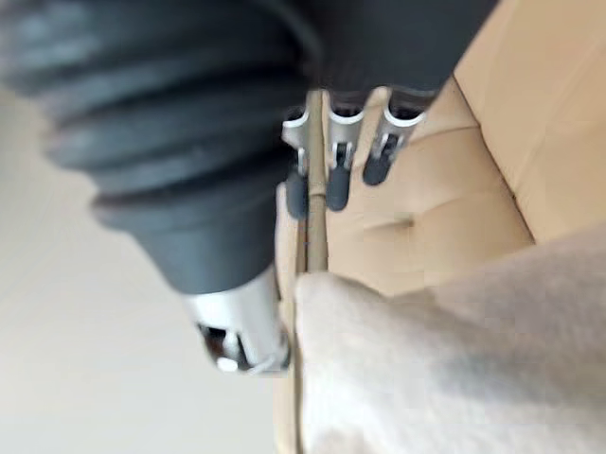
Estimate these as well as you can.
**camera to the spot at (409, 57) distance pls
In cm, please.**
6.1 cm

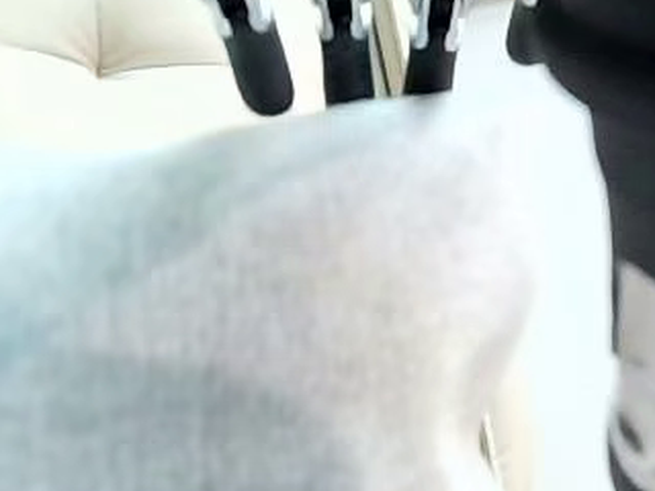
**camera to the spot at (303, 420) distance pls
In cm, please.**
7.9 cm

